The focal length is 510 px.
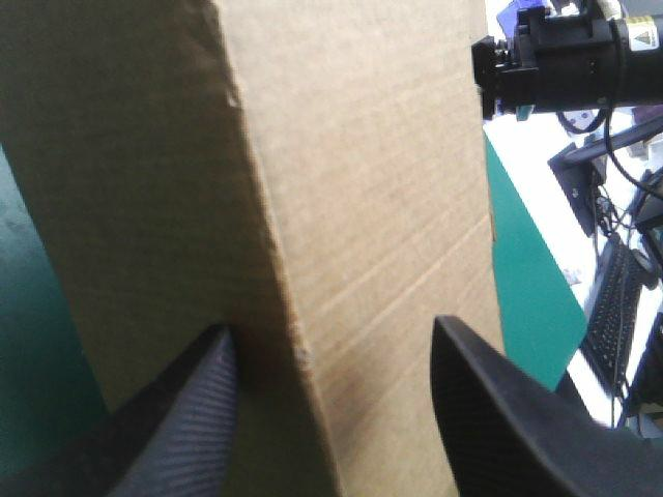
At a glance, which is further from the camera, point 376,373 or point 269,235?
point 376,373

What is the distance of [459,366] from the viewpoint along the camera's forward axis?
97 mm

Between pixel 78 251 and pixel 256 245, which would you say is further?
pixel 78 251

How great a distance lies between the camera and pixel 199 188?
109 mm

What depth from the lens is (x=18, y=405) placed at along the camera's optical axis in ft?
1.003

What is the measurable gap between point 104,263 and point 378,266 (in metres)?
0.074

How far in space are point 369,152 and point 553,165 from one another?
951 mm

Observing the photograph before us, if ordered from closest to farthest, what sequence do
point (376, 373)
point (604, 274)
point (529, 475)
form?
point (529, 475) < point (376, 373) < point (604, 274)

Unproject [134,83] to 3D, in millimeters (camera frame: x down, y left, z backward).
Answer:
(-30, 41, -109)

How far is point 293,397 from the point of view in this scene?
0.115m

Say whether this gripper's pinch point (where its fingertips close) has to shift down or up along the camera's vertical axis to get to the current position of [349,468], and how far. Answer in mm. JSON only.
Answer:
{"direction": "down", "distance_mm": 28}

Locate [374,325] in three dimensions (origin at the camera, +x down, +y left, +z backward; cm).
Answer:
(2.7, -1.2, -13.6)

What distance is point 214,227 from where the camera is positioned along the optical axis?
0.110m

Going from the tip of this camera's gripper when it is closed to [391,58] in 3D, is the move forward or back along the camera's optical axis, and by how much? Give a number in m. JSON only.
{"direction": "forward", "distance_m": 0.027}

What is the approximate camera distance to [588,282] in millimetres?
914

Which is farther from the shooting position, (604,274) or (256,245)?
(604,274)

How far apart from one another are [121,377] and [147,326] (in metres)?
0.029

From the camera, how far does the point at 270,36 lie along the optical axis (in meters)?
0.105

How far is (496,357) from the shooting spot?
0.095 metres

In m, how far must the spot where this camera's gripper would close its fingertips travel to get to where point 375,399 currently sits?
0.024

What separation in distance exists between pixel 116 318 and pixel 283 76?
3.36 inches

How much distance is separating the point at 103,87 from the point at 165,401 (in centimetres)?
7.1

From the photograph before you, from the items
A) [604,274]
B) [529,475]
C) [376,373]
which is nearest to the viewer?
[529,475]

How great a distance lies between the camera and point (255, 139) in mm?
100

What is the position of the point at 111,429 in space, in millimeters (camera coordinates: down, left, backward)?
(31, 32, -76)

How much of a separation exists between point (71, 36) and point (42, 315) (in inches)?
10.57

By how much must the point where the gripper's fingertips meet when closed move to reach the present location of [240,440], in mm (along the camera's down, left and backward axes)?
(24, 23, -11)
